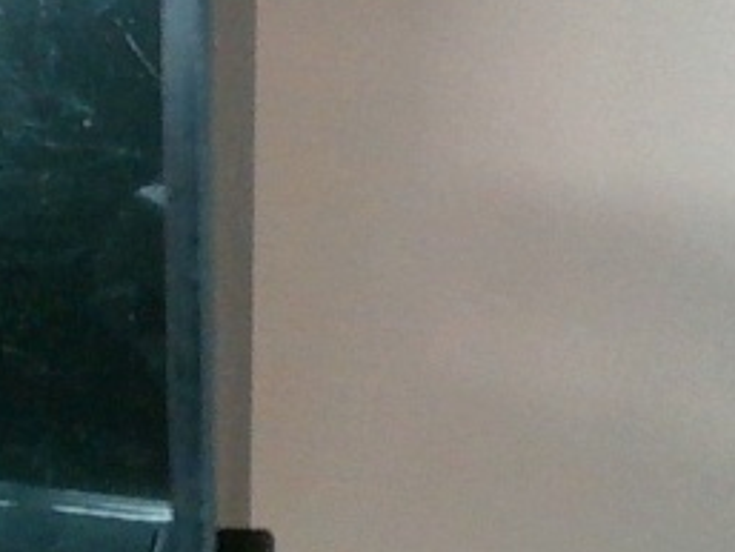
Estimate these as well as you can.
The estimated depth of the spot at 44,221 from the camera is one hundred ninety-seven millimetres.
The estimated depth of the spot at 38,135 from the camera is one hundred ninety-three millimetres.
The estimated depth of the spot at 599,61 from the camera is three hundred seven millimetres.
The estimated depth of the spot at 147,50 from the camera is one hundred eighty-eight millimetres.
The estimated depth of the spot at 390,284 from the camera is three hundred twenty-three millimetres.
